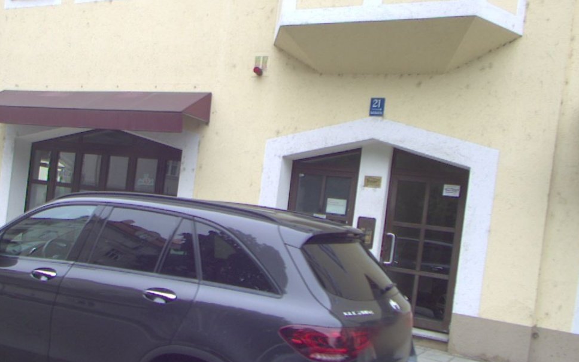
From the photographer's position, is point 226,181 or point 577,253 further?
point 226,181

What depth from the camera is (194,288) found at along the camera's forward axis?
11.0ft

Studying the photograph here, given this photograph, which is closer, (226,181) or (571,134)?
(571,134)

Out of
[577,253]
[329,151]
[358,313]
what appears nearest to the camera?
[358,313]

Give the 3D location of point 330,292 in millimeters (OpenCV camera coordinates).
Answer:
(213, 582, 3212)

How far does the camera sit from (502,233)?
7843 millimetres

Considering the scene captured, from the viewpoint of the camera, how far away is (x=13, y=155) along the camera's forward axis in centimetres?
1127

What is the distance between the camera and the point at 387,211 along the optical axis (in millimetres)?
8756

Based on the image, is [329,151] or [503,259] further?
[329,151]

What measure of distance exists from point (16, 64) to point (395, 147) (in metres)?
7.62

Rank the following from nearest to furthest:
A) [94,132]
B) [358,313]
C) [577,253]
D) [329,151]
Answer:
1. [358,313]
2. [577,253]
3. [329,151]
4. [94,132]

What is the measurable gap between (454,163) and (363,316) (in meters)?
5.59

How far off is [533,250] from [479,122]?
1.68 meters

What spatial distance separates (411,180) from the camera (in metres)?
8.69

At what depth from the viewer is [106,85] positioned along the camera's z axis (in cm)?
1048

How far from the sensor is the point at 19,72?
11.4 metres

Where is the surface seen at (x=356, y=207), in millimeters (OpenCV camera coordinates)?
(942, 390, 8796)

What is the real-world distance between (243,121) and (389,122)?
2.26 meters

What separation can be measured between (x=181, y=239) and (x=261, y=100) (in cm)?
589

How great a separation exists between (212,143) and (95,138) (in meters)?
4.42

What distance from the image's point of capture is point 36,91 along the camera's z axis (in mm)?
11063

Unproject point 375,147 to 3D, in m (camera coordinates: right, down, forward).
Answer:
(1.21, -0.45, 8.85)

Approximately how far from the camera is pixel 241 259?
356 centimetres
